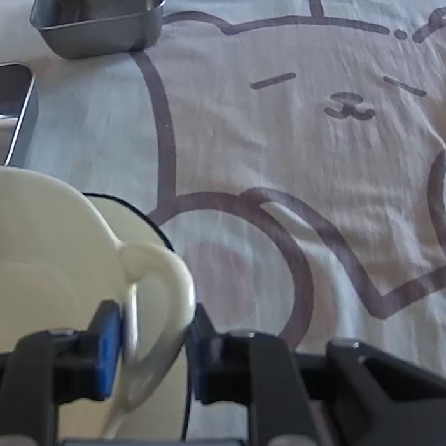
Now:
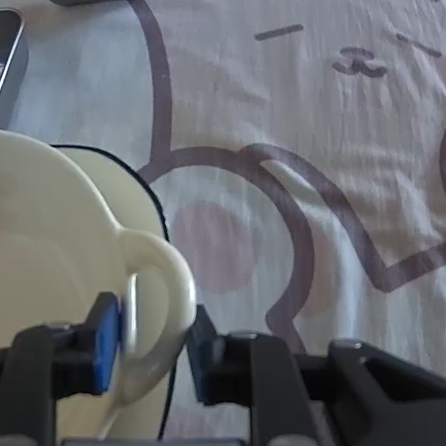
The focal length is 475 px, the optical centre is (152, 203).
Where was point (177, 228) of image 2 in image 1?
hidden
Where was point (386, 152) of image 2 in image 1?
[376, 189]
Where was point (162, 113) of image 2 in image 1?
[166, 161]
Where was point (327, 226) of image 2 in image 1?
[324, 261]
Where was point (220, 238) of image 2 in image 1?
[224, 275]
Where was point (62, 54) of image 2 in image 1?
[69, 105]
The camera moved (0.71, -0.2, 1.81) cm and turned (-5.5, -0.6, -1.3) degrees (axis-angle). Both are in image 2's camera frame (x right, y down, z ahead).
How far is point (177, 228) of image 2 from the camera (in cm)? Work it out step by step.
Match in image 1: hidden, so can't triangulate
Depth ≈ 24.9 cm
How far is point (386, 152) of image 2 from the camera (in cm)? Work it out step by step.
Match in image 1: (376, 189)
Lens distortion: too large to triangulate
Depth ≈ 25.2 cm
